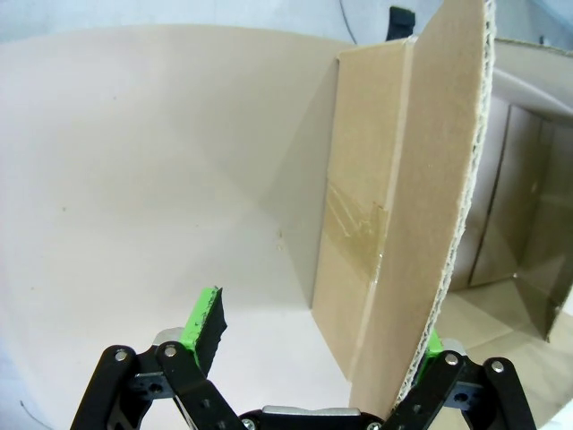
Input: Depth reading at the box at (528, 198)? I need it in millimeters. Just the number.
Output: 374
Input: Camera distance of the spot at pixel (53, 44)? I need it in millimeters. Just the number.
Output: 182
Input: Need to know the nearer one: the spot at pixel (552, 292) or the spot at pixel (57, 216).
Output: spot at pixel (57, 216)
Input: depth from camera for the spot at pixel (233, 312)
I need it in millimeters. Just the number.
Output: 313
